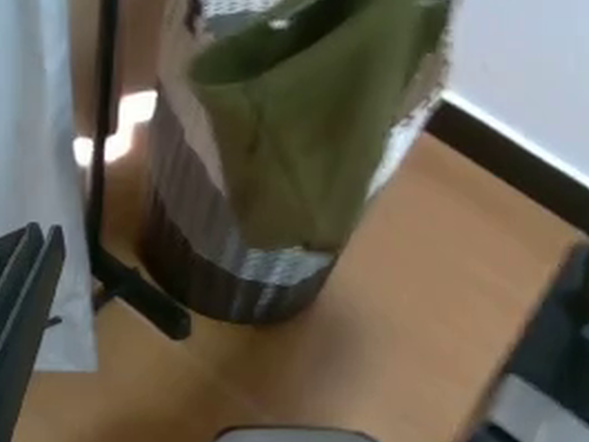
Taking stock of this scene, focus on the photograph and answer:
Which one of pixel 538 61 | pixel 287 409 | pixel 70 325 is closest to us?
pixel 70 325

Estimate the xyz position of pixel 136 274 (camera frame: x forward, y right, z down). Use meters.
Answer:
(1.098, -0.245, 0.082)

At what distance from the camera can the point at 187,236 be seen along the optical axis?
1.005 metres

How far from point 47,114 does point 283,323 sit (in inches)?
24.98

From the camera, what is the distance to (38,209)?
25.62 inches

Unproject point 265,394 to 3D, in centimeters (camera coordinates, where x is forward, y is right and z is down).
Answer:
(103.7, -4.5, 25.2)

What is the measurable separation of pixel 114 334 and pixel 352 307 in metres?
0.397

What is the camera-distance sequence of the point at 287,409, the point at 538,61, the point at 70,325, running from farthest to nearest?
the point at 538,61, the point at 287,409, the point at 70,325

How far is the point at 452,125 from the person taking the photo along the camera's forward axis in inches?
62.75

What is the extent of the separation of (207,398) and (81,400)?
17.4 cm

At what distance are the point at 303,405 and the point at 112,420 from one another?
0.278 m

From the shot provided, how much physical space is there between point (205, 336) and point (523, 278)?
65.4 centimetres

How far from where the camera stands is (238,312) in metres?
1.070

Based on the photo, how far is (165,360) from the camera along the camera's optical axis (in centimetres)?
101.7

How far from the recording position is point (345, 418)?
41.77 inches

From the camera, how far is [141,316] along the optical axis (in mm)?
1058

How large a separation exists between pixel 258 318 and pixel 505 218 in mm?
646

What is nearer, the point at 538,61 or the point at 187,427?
the point at 187,427

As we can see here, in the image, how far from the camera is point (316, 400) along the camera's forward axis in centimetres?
106.1

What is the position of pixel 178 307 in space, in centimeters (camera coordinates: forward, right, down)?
(107.5, -17.7, 13.0)

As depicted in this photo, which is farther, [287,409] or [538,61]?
[538,61]

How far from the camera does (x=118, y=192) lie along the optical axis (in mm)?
1222
